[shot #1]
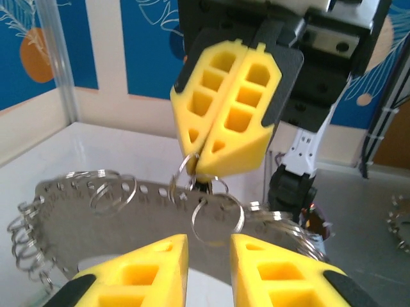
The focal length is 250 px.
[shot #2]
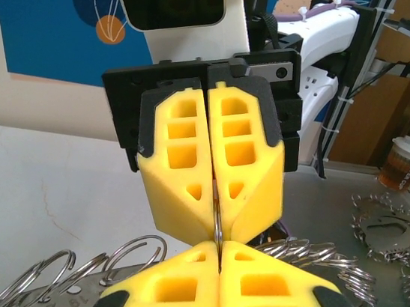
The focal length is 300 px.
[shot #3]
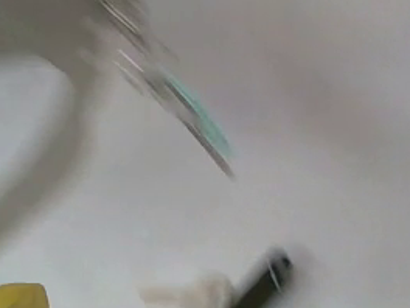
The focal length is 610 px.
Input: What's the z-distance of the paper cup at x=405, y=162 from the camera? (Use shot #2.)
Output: Along the camera's viewing axis, the paper cup at x=405, y=162 is 71.5 cm out.
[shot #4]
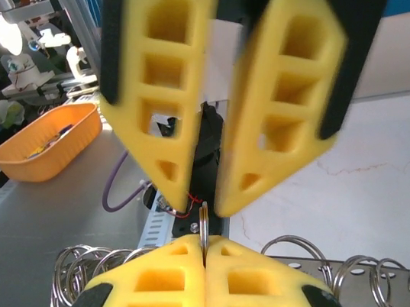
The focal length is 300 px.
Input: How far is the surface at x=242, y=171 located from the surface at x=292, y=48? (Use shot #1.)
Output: Measured in 3D, the distance from the surface at x=242, y=171 to the surface at x=292, y=48 is 6.2 cm.
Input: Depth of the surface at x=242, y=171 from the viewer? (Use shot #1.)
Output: From the look of it, the surface at x=242, y=171 is 11.9 cm from the camera.
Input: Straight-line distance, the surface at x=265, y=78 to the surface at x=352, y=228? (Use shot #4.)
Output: The estimated distance from the surface at x=352, y=228 to the surface at x=265, y=78 is 35.8 cm.
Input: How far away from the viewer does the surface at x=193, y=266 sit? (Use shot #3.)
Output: The surface at x=193, y=266 appears at a camera distance of 33.1 cm.
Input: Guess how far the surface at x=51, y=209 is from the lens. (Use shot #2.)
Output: The surface at x=51, y=209 lies at roughly 52.2 cm from the camera.
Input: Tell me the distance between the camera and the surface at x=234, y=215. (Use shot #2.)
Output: The surface at x=234, y=215 appears at a camera distance of 8.8 cm.
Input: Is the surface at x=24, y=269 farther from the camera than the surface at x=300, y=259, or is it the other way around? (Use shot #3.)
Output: From the camera's viewpoint, the farther of the surface at x=24, y=269 and the surface at x=300, y=259 is the surface at x=24, y=269.
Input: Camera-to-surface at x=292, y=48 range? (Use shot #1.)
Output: The distance between the lens and the surface at x=292, y=48 is 11.6 cm.
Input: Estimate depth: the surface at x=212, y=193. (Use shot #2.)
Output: The surface at x=212, y=193 is at a depth of 9.3 cm.
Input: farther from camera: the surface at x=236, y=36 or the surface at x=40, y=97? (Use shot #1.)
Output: Between the surface at x=236, y=36 and the surface at x=40, y=97, the greater distance from the camera belongs to the surface at x=40, y=97.
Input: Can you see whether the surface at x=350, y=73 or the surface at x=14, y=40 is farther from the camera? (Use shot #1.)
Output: Of the surface at x=350, y=73 and the surface at x=14, y=40, the more distant from the viewpoint is the surface at x=14, y=40.
